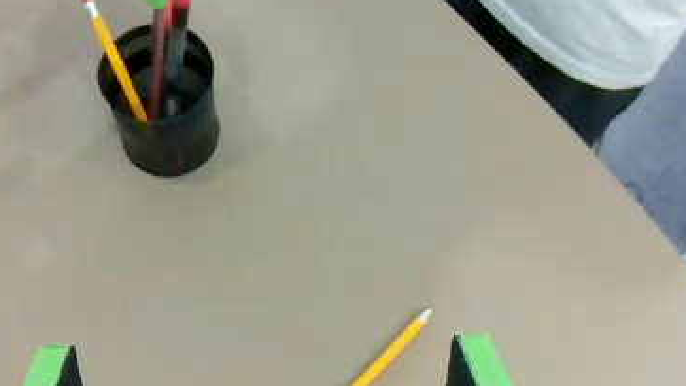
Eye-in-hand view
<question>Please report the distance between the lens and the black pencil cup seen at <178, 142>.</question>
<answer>Maybe 20.0 in.</answer>
